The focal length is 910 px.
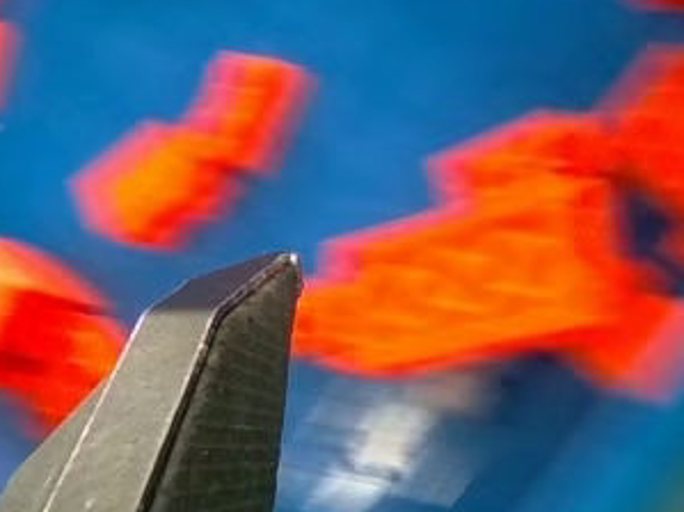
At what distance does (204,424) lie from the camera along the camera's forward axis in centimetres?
7.1

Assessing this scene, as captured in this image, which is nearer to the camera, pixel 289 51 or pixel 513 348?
pixel 513 348

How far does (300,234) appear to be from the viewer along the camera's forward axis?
0.23 m

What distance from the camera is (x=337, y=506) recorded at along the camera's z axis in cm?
20.9

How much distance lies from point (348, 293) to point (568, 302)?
5.4 centimetres

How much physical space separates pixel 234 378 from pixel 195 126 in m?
0.19

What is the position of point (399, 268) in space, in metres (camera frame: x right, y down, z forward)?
(0.013, 0.003, 0.206)

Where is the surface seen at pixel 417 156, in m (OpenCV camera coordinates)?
(0.019, -0.025, 0.225)

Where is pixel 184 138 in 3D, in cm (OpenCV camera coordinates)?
(-4.4, -3.3, 25.6)

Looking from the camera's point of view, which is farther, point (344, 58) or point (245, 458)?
point (344, 58)

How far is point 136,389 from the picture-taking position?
72 mm

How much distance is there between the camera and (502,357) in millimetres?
199

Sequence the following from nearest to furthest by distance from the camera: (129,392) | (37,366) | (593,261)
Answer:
(129,392) < (593,261) < (37,366)

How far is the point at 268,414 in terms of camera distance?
91mm

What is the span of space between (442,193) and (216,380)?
0.492ft

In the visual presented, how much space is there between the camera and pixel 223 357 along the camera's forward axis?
0.249 feet

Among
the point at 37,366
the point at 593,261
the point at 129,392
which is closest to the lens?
the point at 129,392

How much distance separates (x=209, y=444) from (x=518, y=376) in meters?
0.13

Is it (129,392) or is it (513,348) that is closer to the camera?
(129,392)

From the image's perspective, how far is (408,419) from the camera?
0.21 meters

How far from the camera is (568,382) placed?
190 millimetres

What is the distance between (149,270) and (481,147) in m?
0.10
